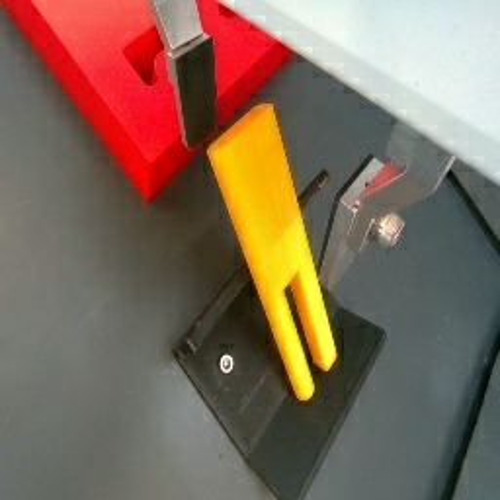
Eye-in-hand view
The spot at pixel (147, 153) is 4.9 centimeters above the table.
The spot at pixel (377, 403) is 0.0 centimeters above the table.
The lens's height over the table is 22.5 centimeters.
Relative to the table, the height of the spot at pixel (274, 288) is 6.4 centimeters.
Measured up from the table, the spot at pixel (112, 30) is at 4.9 centimeters.
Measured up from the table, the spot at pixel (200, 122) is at 8.3 centimeters.
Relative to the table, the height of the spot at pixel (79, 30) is 4.9 centimeters.
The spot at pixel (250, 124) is 10.3 centimeters above the table.
